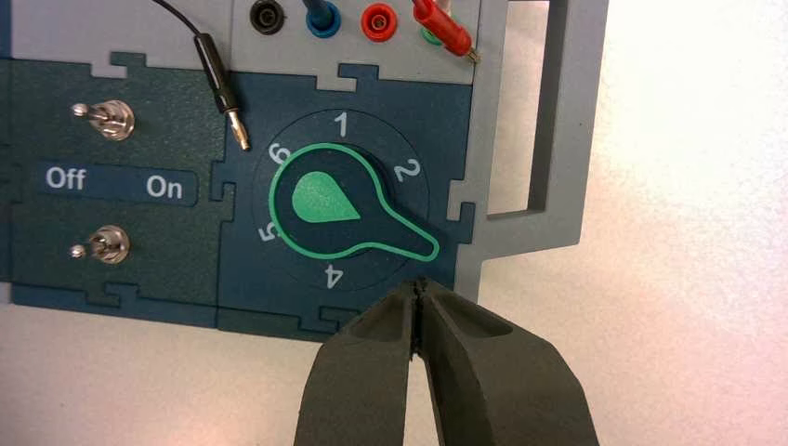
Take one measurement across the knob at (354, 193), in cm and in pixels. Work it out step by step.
Actual size ≈ 3.6 cm
Edge pixels: (353, 253), (356, 151)
Size in pixels = sqrt((356 - 353)^2 + (253 - 151)^2) = 102 px
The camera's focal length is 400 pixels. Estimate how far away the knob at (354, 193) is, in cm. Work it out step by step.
Depth = focal length * actual size / size in pixels = 400 * 3.6 / 102 = 14.1 cm
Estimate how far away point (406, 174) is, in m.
0.159
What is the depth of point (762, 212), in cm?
22.9
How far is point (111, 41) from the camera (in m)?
0.167
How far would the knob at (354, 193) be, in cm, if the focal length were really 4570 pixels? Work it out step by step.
Depth = focal length * actual size / size in pixels = 4570 * 3.6 / 102 = 161.3 cm
